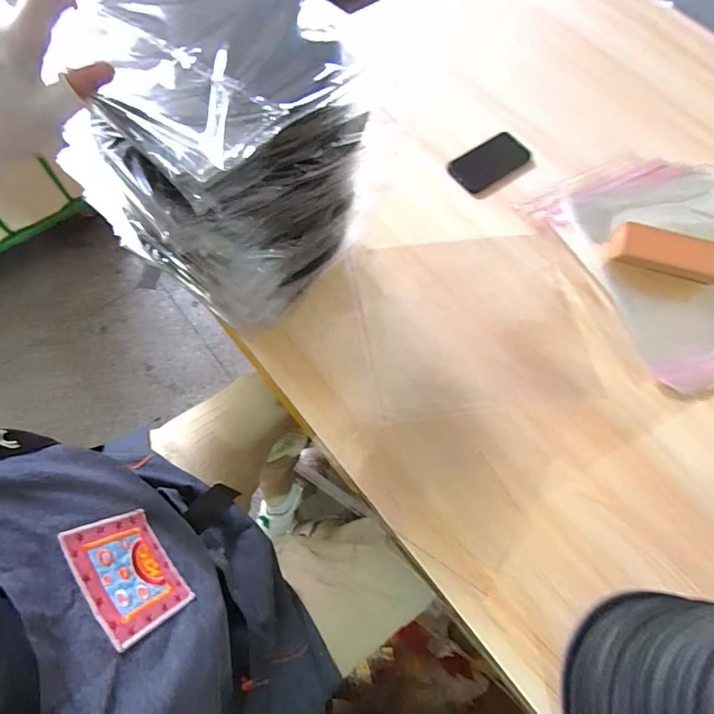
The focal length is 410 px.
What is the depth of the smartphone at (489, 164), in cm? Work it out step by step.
Opposite edges: (457, 183), (523, 145)
Physical span across the view ~ 13.6 cm
Span in the image = sqrt((523 - 457)**2 + (183 - 145)**2) = 76 px
Distance from the camera = focal length * physical span / span in the image = 410 * 13.6 / 76 = 73.4 cm
